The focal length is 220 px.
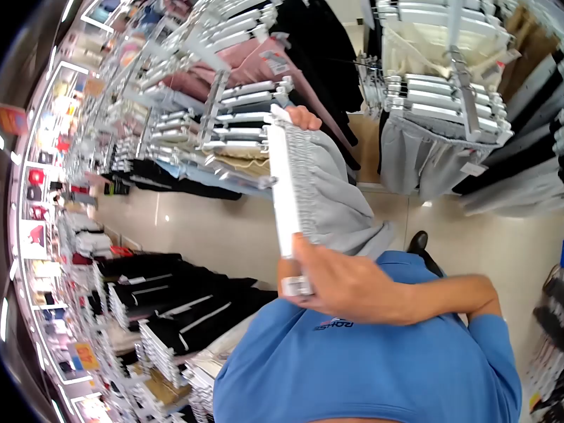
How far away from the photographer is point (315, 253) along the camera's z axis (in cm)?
23.1

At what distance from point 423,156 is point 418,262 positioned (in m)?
0.341

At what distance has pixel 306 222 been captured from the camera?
1.010ft

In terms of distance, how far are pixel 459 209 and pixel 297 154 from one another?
1.311 m

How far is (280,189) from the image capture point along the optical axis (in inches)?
10.92

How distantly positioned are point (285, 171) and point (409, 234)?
4.453ft

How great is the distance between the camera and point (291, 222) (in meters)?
0.269

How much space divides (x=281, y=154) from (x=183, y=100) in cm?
60.5

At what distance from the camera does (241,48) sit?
45.0 centimetres

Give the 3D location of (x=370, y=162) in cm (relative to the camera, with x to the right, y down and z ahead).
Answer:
(56.4, -31.7, 129.1)

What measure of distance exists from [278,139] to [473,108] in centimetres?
31.8

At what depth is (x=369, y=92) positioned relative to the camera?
688 mm

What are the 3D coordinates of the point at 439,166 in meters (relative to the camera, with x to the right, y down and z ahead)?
(0.476, -0.141, 0.521)

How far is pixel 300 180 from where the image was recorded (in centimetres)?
31.6

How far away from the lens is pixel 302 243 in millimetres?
245

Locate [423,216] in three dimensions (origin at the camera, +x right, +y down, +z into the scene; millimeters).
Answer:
(992, 34, 1289)

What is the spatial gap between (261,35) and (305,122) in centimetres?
28.3

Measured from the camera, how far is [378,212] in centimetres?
137.1
